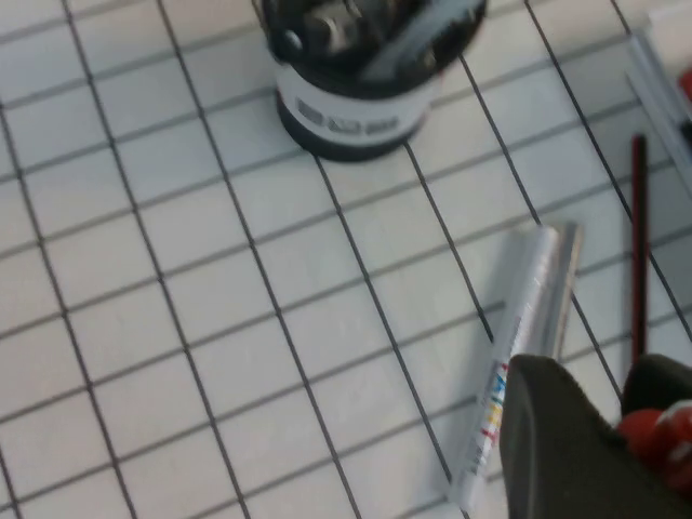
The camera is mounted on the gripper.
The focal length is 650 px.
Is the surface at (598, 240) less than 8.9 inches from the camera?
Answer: no
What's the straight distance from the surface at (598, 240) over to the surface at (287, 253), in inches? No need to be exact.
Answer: Looks like 6 inches.
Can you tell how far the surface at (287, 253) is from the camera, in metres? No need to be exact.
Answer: 0.34 metres from the camera.
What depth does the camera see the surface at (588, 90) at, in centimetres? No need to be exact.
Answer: 37 centimetres.
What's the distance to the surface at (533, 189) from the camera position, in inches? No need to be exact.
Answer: Its depth is about 14 inches.
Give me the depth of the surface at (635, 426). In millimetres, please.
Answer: It's roughly 111 millimetres from the lens.
